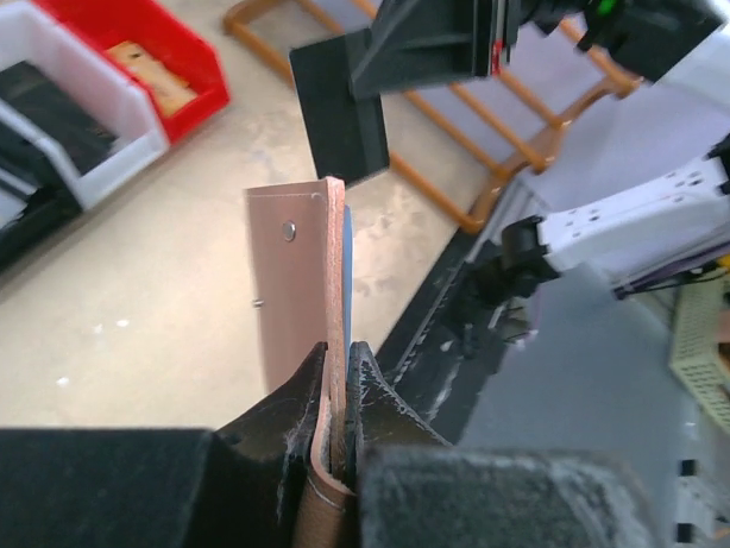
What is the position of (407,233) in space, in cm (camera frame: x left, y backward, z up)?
(-6.3, -69.5, 6.0)

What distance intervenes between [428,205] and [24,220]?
20.93 inches

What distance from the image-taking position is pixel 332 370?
0.350 feet

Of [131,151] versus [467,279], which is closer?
[131,151]

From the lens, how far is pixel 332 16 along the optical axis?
0.79 metres

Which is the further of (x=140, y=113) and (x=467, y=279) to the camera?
(x=467, y=279)

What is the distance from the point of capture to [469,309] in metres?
0.68

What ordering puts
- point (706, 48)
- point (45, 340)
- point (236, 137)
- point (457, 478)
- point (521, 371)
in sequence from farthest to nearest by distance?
point (521, 371), point (236, 137), point (45, 340), point (706, 48), point (457, 478)

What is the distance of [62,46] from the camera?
18.61 inches

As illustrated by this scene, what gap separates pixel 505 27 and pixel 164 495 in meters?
0.30

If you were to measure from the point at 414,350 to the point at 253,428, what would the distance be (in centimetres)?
54.8

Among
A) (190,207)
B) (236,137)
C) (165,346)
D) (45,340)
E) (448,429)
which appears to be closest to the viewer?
(45,340)

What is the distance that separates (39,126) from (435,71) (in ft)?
1.39

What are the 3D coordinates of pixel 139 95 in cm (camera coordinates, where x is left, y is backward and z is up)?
(23.4, -48.0, 18.5)

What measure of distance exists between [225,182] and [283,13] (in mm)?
369

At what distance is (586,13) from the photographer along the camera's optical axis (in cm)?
32.1

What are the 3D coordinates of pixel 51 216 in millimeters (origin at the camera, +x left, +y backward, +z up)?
(289, -425, 53)

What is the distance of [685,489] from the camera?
2.500 feet

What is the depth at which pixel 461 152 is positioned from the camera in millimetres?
844

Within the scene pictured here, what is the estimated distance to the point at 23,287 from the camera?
0.42m

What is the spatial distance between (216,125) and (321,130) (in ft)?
1.32

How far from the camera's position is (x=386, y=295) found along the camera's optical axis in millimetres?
628

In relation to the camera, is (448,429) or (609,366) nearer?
(448,429)
